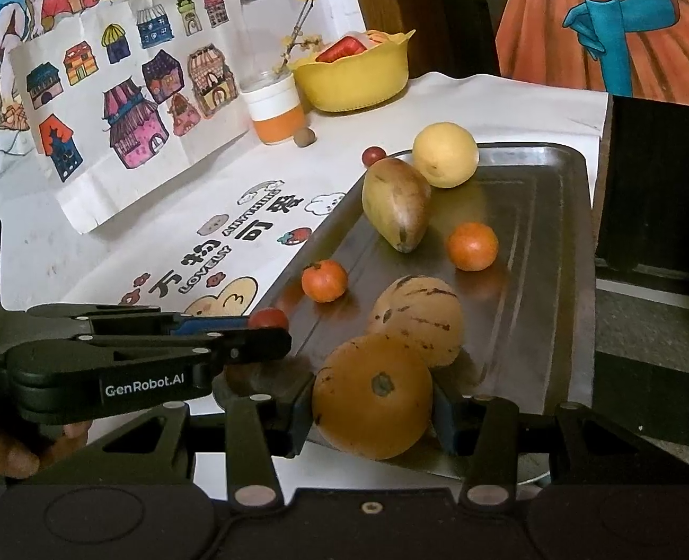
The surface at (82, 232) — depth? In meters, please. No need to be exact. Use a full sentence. Looking through the camera, the surface at (82, 232) is about 0.40m away.
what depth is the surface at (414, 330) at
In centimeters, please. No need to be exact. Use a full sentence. The range from the camera to the surface at (414, 330) is 15cm.
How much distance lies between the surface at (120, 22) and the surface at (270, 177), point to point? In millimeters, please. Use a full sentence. In the real scene, the surface at (120, 22) and the surface at (270, 177) are separated by 300mm, point to point.
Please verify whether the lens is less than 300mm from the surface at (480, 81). no
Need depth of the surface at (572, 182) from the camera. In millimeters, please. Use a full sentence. The surface at (572, 182) appears at a camera distance of 263mm.
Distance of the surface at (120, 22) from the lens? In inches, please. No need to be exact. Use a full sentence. The distance between the lens and the surface at (120, 22) is 14in.
